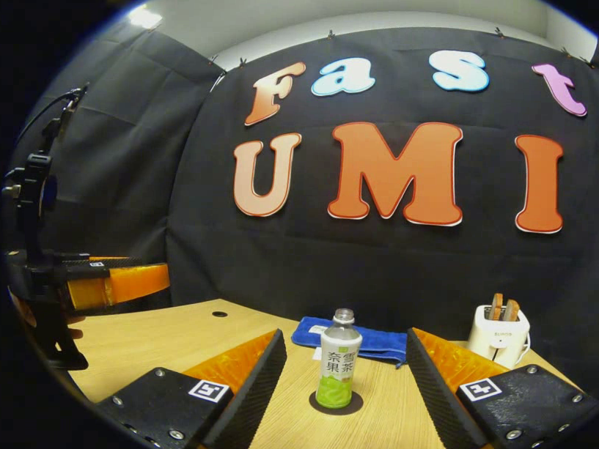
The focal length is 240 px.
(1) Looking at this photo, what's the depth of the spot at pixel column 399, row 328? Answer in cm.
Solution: roughly 52.7 centimeters
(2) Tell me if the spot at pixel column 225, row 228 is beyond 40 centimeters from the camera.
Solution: yes
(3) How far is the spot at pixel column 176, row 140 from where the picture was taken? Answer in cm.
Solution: roughly 100.8 centimeters
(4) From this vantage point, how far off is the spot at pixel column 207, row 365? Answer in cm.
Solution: roughly 9.2 centimeters
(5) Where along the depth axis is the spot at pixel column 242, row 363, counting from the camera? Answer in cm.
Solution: roughly 9.7 centimeters
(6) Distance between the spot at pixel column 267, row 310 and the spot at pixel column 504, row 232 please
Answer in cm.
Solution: roughly 75.3 centimeters
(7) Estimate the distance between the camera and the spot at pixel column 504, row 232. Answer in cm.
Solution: roughly 39.7 centimeters
